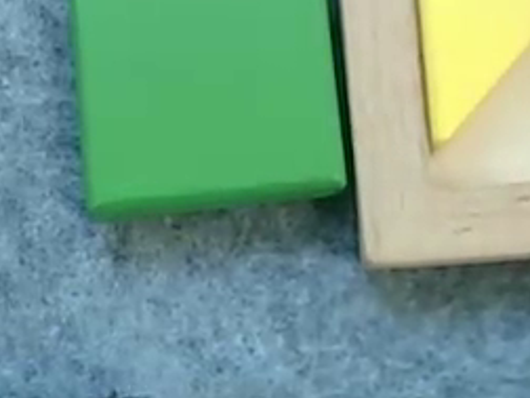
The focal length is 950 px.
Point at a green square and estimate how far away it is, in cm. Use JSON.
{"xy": [209, 74], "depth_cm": 12.3}
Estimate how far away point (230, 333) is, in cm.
13.0
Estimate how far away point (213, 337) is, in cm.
13.0
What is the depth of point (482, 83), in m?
0.120
